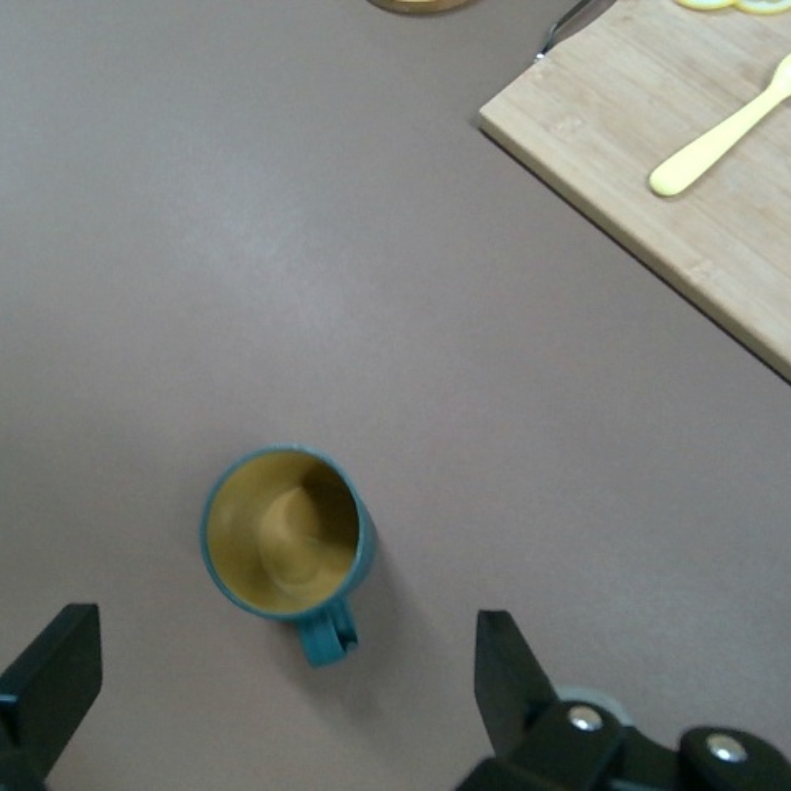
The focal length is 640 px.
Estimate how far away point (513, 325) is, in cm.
41.7
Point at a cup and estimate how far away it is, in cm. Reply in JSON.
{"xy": [285, 526], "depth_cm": 40.0}
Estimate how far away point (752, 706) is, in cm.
33.8
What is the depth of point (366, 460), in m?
0.408
